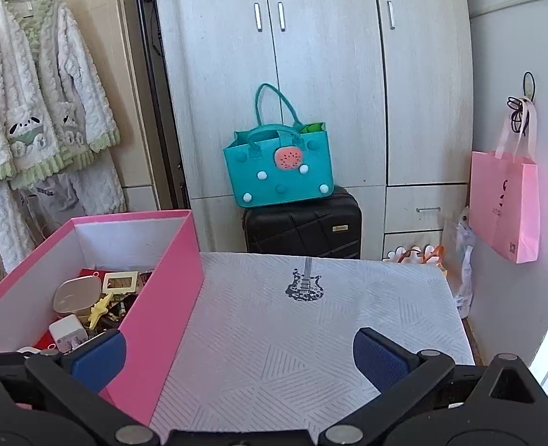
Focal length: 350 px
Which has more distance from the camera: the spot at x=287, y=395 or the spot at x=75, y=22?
The spot at x=75, y=22 is more distant.

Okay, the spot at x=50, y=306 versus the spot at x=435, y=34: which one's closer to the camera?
Closer: the spot at x=50, y=306

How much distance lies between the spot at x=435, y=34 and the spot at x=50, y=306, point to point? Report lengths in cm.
131.6 centimeters

